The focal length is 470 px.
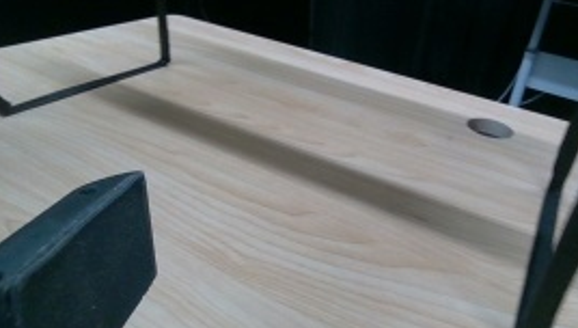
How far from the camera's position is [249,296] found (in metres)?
0.27

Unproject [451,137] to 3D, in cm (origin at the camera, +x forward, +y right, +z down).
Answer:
(45.2, 16.3, -2.7)

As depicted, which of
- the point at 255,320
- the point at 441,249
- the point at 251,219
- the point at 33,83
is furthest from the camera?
the point at 33,83

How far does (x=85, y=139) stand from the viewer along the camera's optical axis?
410 millimetres

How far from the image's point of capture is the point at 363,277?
0.28 m

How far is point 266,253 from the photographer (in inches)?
11.70

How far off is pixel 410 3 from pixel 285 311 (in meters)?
2.08

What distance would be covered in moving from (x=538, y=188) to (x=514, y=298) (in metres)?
0.14

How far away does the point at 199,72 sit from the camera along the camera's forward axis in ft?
1.85

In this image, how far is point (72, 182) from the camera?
35.5 cm

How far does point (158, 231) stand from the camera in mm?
311

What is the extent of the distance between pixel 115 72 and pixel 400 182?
35.2cm

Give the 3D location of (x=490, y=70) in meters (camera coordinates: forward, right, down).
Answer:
(1.999, 0.901, -0.419)

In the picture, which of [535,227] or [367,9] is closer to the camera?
[535,227]

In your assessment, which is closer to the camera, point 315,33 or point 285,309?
point 285,309

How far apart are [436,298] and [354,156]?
0.552 ft

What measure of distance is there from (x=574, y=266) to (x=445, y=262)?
105 mm

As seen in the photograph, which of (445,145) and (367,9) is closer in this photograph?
(445,145)

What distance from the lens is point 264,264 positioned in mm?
288

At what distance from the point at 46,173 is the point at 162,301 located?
0.538 feet

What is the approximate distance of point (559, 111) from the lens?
5.940 feet

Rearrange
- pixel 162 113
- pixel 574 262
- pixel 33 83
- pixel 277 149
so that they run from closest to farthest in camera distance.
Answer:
pixel 574 262
pixel 277 149
pixel 162 113
pixel 33 83

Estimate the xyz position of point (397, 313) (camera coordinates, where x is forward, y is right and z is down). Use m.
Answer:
(0.258, 0.061, 0.084)
